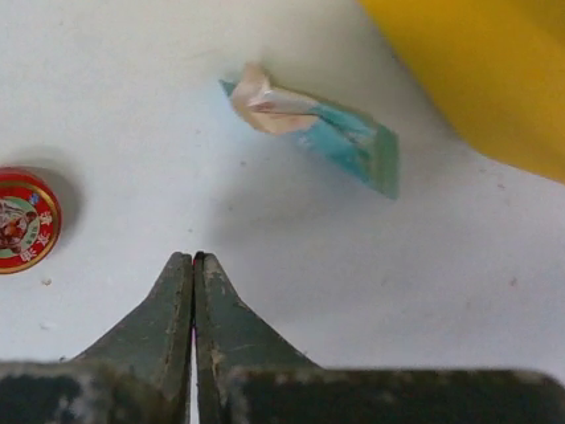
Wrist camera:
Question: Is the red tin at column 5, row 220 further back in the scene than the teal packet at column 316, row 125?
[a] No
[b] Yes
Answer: a

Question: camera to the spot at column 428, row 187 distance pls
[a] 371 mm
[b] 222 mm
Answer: b

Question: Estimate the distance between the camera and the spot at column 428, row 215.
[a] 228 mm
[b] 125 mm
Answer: a

